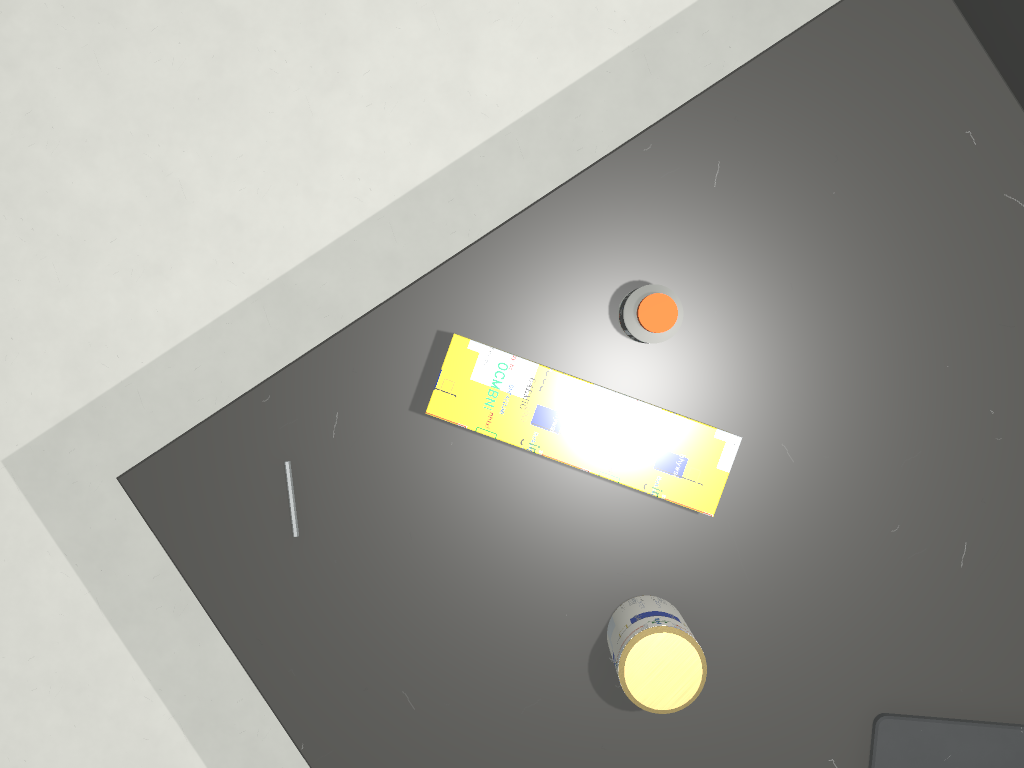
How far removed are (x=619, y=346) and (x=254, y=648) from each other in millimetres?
395

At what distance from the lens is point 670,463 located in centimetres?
100.1

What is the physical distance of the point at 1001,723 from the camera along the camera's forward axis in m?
1.070

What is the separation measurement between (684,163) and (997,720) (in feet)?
1.753

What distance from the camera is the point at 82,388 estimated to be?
1775mm

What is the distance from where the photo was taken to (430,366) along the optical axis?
41.89 inches

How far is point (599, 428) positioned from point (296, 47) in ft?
3.205

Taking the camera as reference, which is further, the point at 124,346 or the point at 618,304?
the point at 124,346

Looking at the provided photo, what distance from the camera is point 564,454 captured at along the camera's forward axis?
39.41 inches

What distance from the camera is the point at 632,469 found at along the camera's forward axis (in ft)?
3.286

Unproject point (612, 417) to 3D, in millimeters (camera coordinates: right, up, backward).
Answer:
(78, -26, -1000)

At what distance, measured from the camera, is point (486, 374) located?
999 mm

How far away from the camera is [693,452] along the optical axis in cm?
100.1

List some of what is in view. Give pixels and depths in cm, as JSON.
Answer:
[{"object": "can", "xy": [655, 655], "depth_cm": 95.0}, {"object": "bottle", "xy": [650, 314], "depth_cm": 96.8}]

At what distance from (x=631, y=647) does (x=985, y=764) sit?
0.346m

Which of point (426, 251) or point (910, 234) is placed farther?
point (426, 251)

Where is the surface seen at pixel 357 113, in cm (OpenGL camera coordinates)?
(-21.2, 37.2, -176.2)

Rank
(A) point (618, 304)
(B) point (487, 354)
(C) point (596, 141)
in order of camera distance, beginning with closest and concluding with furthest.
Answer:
(B) point (487, 354) < (A) point (618, 304) < (C) point (596, 141)
